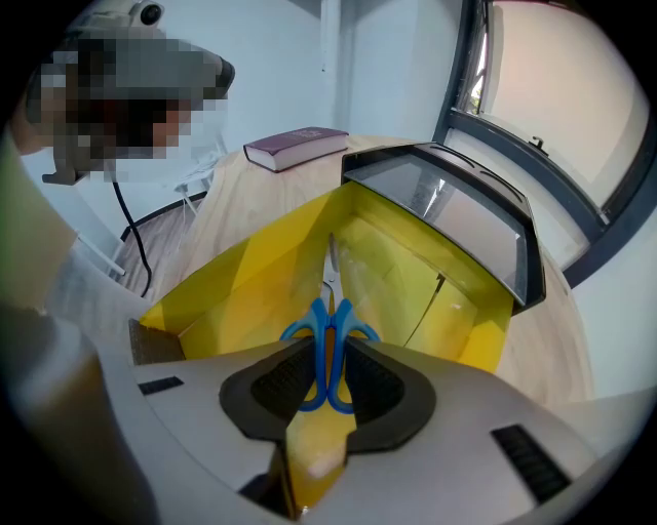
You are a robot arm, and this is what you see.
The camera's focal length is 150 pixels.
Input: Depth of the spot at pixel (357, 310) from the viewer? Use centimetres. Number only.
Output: 12.8
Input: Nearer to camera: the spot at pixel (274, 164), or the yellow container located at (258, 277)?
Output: yellow container located at (258, 277)
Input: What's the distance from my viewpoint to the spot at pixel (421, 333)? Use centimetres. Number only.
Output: 11.4
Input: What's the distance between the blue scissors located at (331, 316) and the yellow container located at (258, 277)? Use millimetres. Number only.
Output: 80
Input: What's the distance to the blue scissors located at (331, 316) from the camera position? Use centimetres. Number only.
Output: 11.9
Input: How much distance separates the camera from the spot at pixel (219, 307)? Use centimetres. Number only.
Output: 12.5
